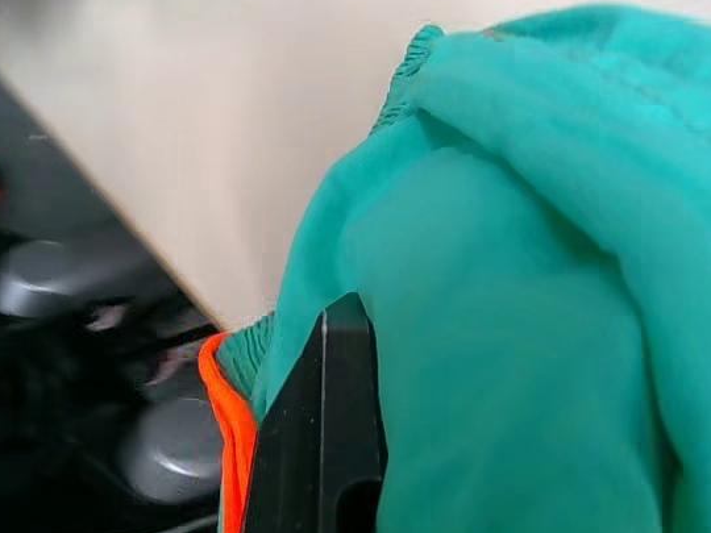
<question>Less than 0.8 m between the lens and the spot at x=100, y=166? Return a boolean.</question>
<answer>True</answer>
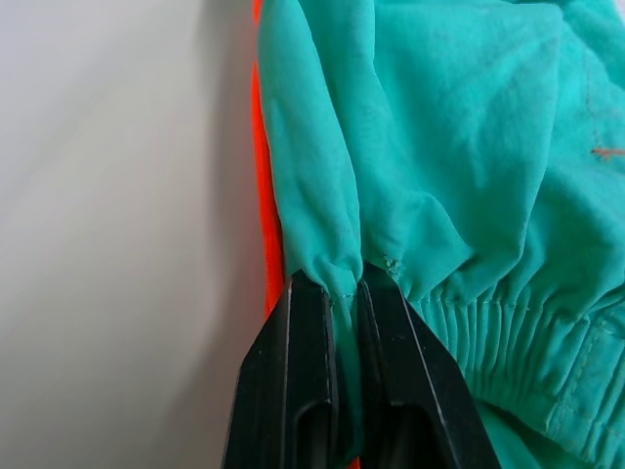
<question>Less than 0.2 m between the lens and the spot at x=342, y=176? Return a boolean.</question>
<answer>True</answer>
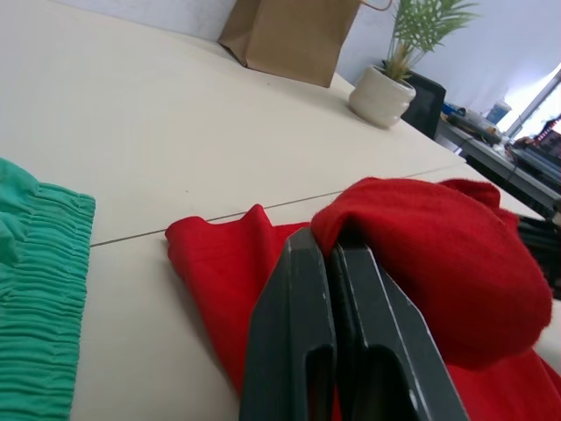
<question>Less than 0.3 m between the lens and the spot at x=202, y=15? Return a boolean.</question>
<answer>False</answer>
